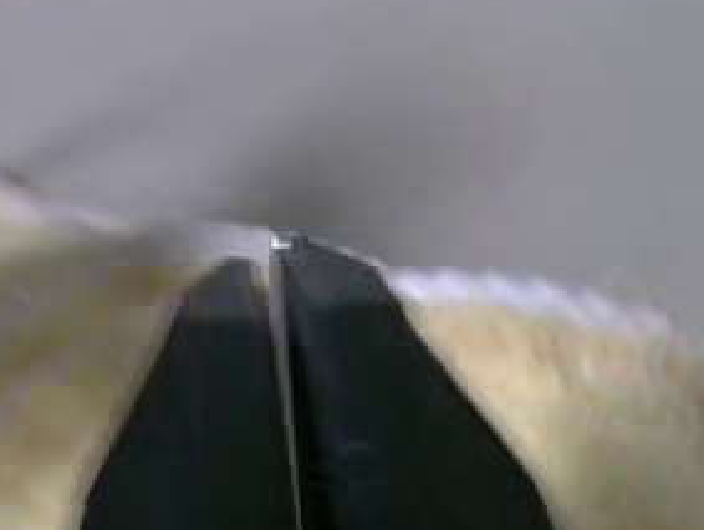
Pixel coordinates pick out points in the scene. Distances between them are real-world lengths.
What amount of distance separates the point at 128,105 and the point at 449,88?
0.322 ft

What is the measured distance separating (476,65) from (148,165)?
9.0 centimetres

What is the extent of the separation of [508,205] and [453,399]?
0.497ft

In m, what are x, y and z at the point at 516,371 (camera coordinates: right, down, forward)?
(0.022, 0.015, 0.144)

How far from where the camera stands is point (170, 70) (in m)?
0.297

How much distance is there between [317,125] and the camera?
257 millimetres

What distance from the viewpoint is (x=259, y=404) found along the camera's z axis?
69 mm

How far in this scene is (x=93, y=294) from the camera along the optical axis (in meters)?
0.205

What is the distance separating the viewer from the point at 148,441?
0.221 ft

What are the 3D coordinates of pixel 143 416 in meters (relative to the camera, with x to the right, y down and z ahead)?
(-0.015, 0.011, 0.071)

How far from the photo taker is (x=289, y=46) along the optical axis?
286 millimetres

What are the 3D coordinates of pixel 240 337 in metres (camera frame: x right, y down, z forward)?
(-0.009, 0.006, 0.077)

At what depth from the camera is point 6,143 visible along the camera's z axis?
0.295m

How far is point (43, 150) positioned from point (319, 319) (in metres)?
0.232

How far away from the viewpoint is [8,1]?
0.373m

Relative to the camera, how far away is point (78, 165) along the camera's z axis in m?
0.275
